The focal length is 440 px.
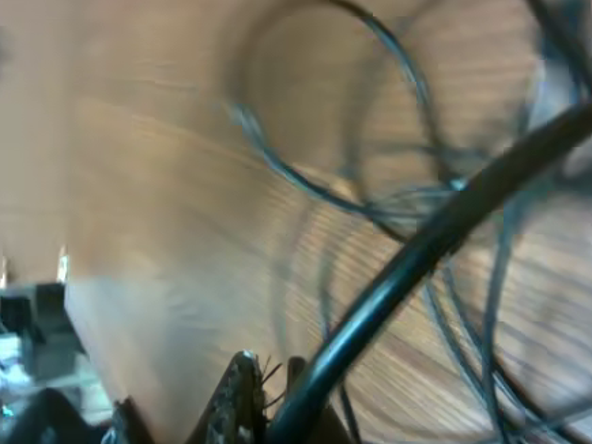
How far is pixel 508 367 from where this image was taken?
19.2 cm

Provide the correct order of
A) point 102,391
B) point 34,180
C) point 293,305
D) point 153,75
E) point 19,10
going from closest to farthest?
point 293,305 < point 153,75 < point 102,391 < point 19,10 < point 34,180

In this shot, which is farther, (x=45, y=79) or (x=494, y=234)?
(x=45, y=79)

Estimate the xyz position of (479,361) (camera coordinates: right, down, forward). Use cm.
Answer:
(8.2, 6.3, 20.1)

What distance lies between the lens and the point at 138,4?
1.714ft

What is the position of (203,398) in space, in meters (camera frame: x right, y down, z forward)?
(-0.085, 0.162, 0.405)

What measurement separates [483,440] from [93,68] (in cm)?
70.2

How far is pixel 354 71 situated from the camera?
0.26m

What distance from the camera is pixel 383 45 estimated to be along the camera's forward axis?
24.0 centimetres

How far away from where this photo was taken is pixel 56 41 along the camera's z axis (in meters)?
0.76

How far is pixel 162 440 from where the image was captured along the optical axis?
480 millimetres

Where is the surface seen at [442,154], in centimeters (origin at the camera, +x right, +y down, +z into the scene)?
(7.0, -3.2, 21.4)

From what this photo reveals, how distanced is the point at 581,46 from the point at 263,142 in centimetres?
20.6

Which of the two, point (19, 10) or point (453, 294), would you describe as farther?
point (19, 10)

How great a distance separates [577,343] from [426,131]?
11.2cm

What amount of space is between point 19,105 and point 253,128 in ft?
2.07

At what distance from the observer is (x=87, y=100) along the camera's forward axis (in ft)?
2.30

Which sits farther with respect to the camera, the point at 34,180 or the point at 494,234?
the point at 34,180

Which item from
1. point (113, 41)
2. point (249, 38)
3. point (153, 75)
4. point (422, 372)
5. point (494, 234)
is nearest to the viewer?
point (494, 234)

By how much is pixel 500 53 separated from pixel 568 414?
0.15 metres

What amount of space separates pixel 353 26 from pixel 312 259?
143mm

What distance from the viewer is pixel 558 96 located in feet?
0.57

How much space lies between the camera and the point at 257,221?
1.090ft
